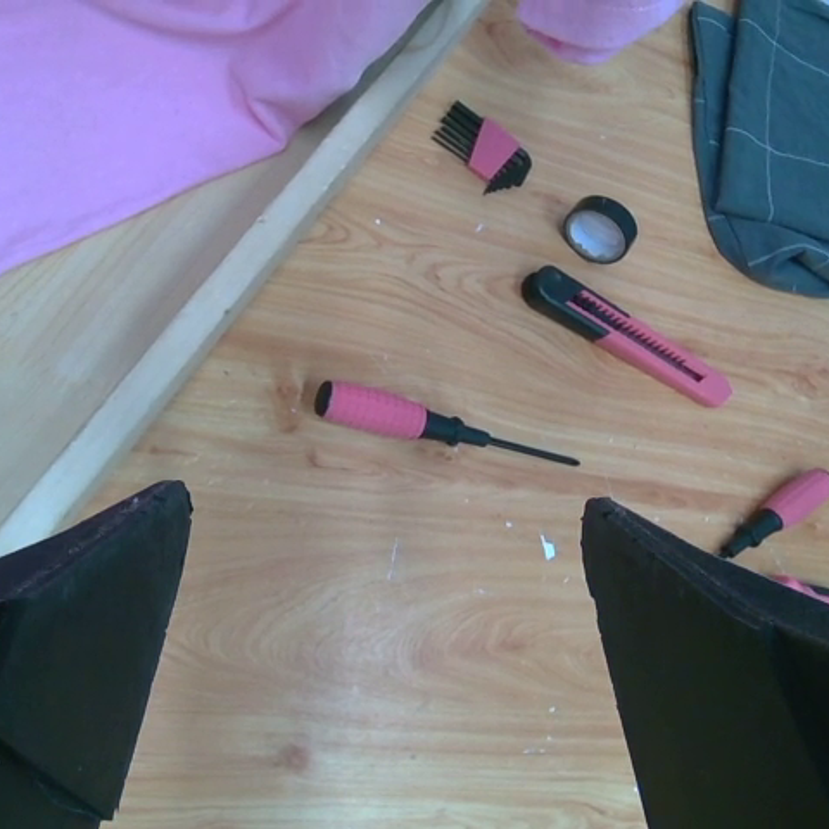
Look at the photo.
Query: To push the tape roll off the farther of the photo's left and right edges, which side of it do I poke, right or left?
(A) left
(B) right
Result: B
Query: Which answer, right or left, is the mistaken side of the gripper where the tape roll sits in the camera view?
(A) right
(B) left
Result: B
